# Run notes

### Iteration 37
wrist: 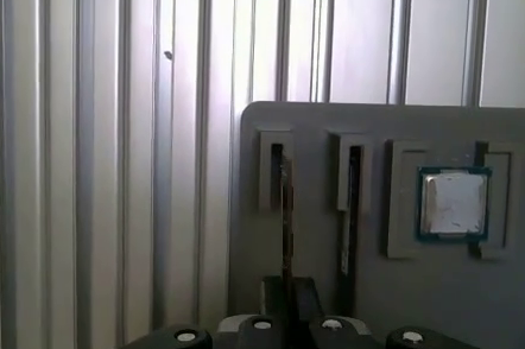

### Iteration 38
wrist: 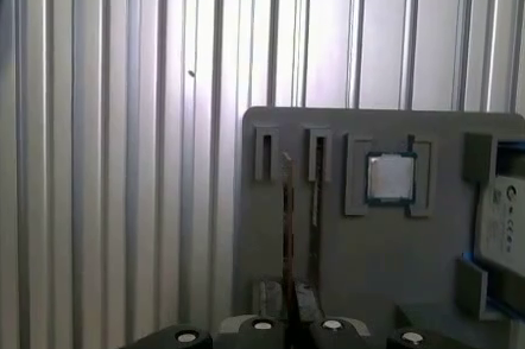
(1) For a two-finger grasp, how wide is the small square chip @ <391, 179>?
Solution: around 33 mm
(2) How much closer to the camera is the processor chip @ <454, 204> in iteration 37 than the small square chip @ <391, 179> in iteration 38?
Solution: 101 mm
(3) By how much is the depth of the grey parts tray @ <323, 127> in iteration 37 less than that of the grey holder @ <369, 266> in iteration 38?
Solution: 113 mm
